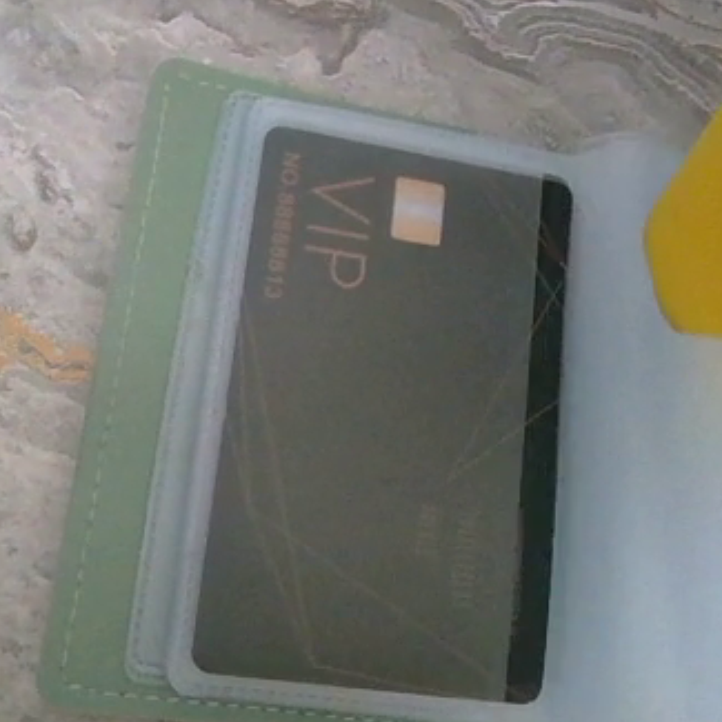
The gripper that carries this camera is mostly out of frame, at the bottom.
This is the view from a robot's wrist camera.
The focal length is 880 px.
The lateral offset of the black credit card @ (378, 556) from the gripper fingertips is 0.9 cm to the right.
